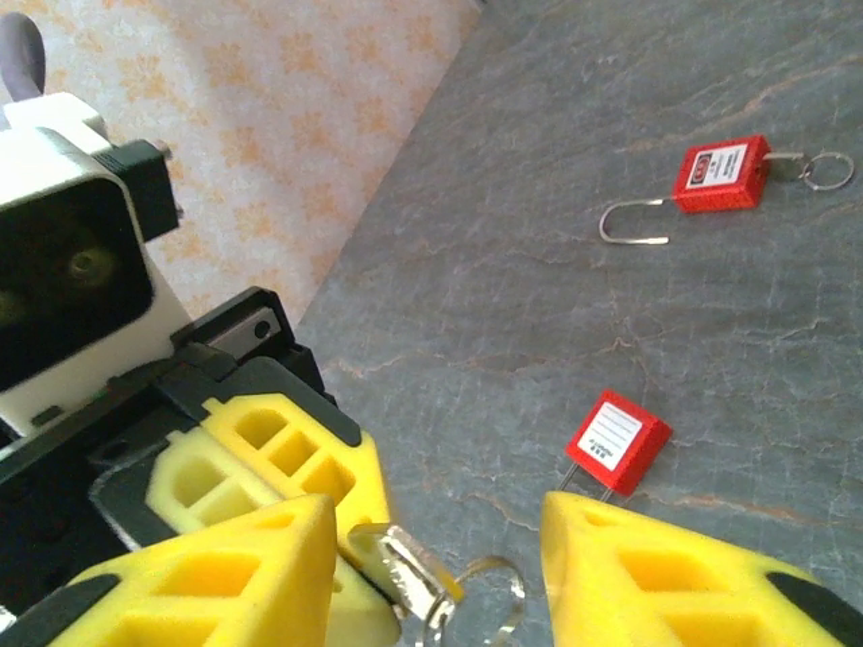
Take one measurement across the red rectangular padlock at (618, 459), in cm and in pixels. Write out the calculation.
Physical size ≈ 4.0 cm
Endpoints: (577, 432), (642, 475)
Size in pixels = √((642 - 577)² + (475 - 432)²) = 78 px
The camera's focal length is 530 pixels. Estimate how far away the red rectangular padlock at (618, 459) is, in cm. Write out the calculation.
Depth = focal length × physical size / size in pixels = 530 × 4.0 / 78 = 27.2 cm
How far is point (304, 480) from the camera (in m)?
0.12
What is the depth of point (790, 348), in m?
0.26
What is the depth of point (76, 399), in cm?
14.1
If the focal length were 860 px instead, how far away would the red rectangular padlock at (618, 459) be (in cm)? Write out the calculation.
Depth = focal length × physical size / size in pixels = 860 × 4.0 / 78 = 44.1 cm
